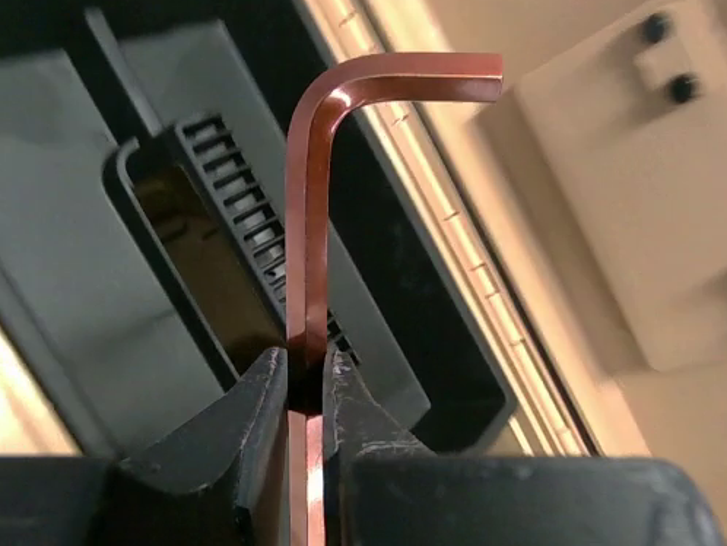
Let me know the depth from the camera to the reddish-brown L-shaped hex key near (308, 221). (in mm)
128 mm.

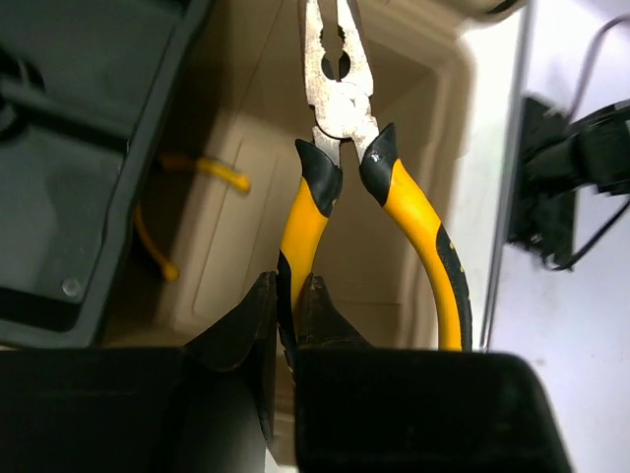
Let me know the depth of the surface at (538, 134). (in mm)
484 mm.

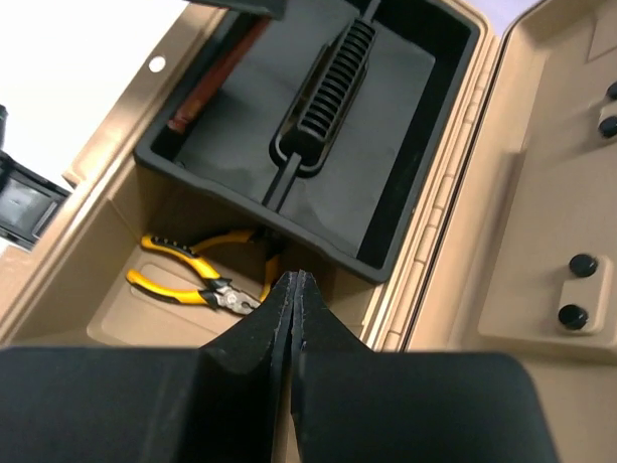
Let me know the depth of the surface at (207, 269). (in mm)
398 mm.

